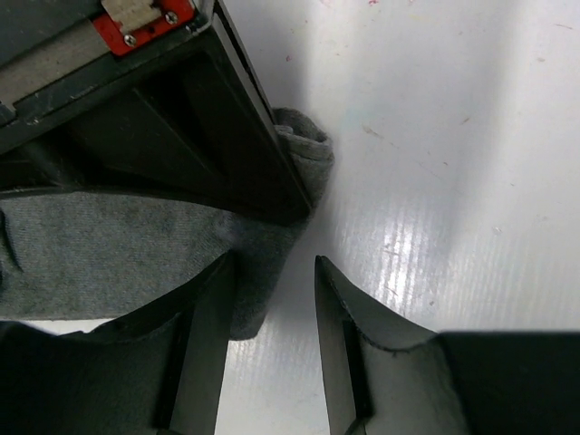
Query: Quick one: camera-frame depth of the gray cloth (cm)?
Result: ~16.6 cm.
